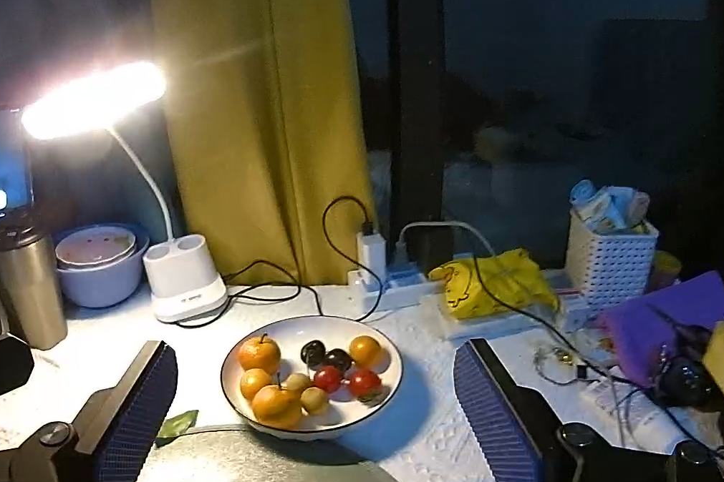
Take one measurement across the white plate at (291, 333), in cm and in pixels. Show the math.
Real size ≈ 17.6 cm
Edge pixels: (222, 388), (401, 367)
Size in pixels = √((401 − 222)² + (388 − 367)²) = 180 px
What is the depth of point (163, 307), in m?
0.56
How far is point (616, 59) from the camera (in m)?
0.55
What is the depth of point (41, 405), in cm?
37.8
